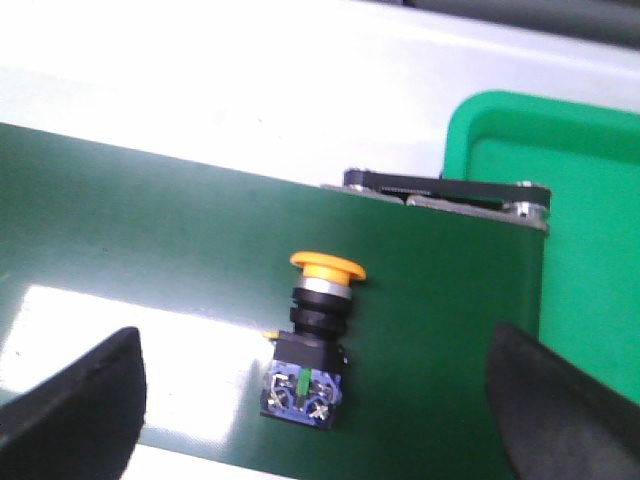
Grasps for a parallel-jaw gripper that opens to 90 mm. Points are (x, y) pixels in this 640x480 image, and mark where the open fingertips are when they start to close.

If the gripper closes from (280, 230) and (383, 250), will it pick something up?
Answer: No

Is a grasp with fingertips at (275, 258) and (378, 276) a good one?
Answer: Yes

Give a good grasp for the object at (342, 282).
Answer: [[258, 326], [367, 349]]

